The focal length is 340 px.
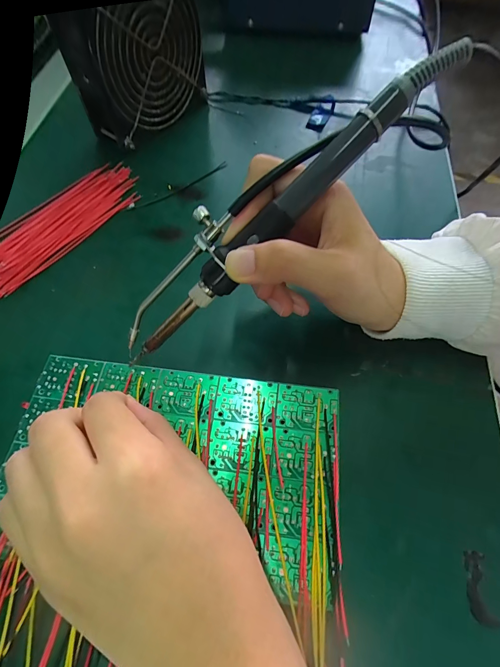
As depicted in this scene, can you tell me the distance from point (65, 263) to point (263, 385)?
0.591 feet

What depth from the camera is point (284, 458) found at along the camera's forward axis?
17.9cm

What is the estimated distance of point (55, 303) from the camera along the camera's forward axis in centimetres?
24.0

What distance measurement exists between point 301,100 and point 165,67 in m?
0.142

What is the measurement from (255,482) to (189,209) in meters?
0.219

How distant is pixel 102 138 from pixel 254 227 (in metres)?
0.259

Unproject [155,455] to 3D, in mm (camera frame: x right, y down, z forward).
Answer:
(-34, 44, 122)

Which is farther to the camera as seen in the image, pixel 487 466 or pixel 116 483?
pixel 487 466

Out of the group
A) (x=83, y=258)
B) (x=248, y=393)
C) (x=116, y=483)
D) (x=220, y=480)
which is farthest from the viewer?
(x=83, y=258)

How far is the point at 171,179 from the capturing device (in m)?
0.304

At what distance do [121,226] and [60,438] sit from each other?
197 millimetres

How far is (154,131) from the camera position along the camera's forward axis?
32.6 cm

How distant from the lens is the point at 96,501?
109 millimetres

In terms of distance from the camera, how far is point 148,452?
121mm

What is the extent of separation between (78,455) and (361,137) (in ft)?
0.563

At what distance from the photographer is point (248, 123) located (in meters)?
0.352

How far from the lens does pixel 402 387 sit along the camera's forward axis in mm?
212

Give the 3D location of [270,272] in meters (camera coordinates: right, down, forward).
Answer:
(0.009, -0.027, 0.150)

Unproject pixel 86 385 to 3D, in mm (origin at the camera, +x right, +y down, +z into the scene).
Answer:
(-96, 31, 198)

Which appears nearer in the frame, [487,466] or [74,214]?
[487,466]

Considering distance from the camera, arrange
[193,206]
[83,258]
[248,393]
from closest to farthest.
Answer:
[248,393], [83,258], [193,206]

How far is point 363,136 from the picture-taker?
0.147 metres

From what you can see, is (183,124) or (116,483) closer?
(116,483)
